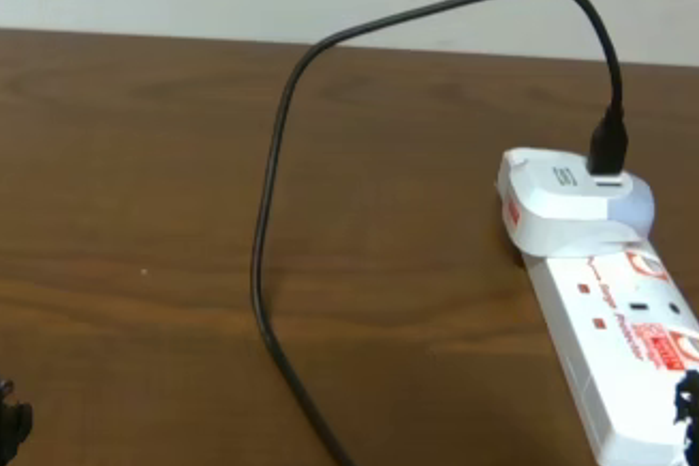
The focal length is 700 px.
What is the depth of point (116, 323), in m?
0.318
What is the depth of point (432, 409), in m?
0.286
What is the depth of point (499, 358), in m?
0.311
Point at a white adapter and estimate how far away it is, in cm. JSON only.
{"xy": [629, 338], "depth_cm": 29.4}
